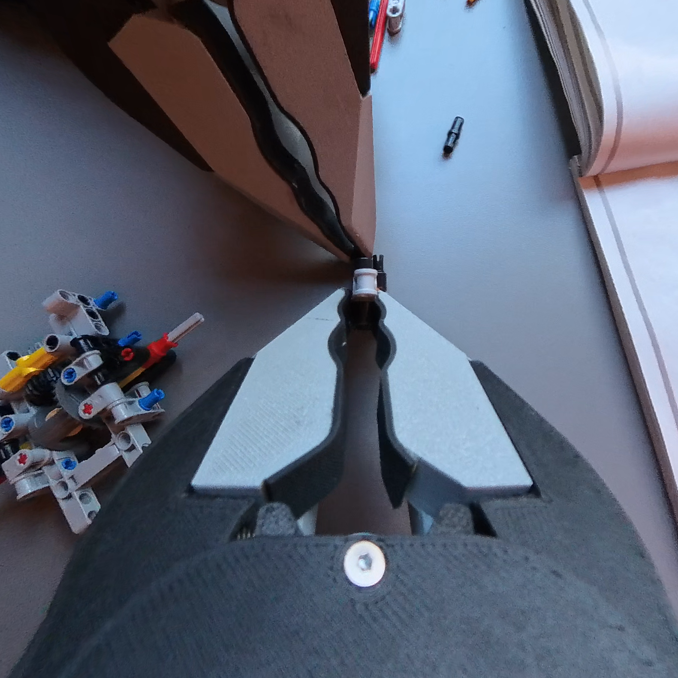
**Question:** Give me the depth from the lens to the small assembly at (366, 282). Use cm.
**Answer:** Approximately 11.5 centimeters.

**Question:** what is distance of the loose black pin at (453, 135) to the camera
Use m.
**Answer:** Approximately 0.152 meters.

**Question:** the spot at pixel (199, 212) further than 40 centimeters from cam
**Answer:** No.

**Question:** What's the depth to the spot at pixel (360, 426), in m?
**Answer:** Approximately 0.150 meters.

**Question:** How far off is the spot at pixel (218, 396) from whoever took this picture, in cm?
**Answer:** Approximately 8.6 centimeters.

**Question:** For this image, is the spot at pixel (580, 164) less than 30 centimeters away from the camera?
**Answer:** Yes.

